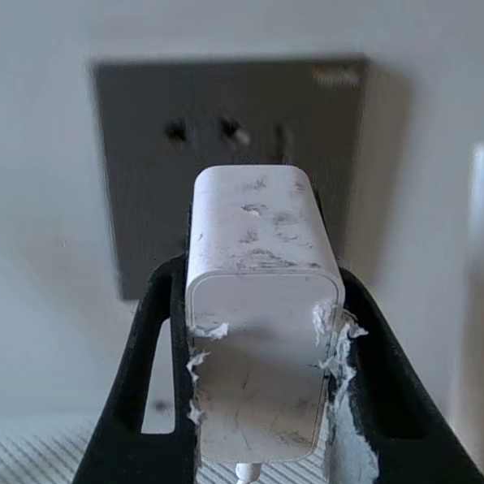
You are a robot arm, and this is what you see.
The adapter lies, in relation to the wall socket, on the right side of it in the image.
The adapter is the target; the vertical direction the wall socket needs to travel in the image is down.
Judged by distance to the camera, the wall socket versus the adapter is farther.
